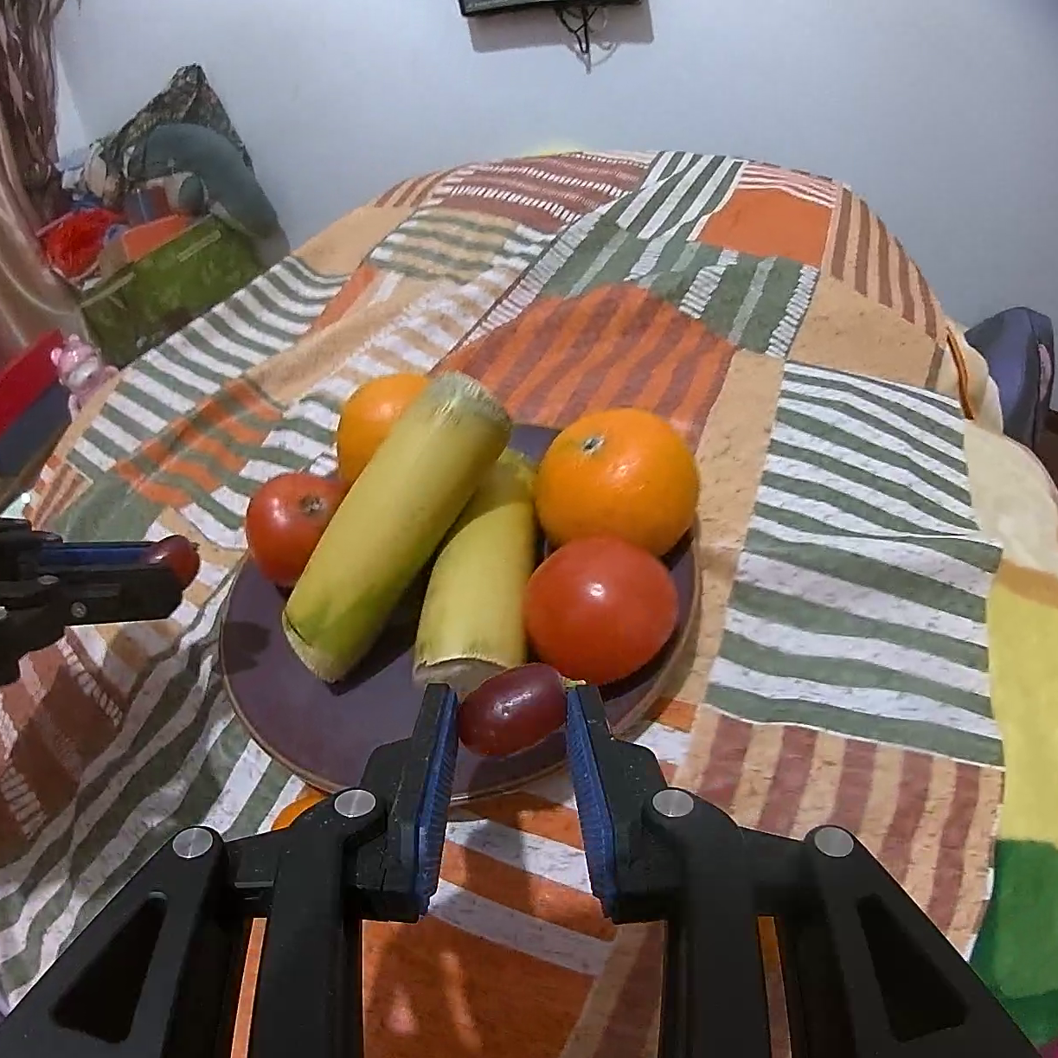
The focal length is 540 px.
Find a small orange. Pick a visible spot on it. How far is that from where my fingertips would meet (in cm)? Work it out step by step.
Where the fingertips would meet: at (510, 721), depth ≈ 12.9 cm
Small orange: at (619, 474), depth ≈ 17.6 cm
Forward = object depth - fingertip depth = 17.6 - 12.9 = 4.7 cm
Right of the fingertips ≈ 3.7 cm
Down from the fingertips ≈ -7.0 cm
Distance = √(forward² + right² + down²) = √(4.7² + 3.7² + (-7.0)²) = 9.2 cm
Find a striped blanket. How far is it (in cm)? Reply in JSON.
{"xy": [894, 670], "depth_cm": 16.7}
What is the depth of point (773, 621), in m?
0.20
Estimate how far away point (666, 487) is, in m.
0.18
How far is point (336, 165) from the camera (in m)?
1.11
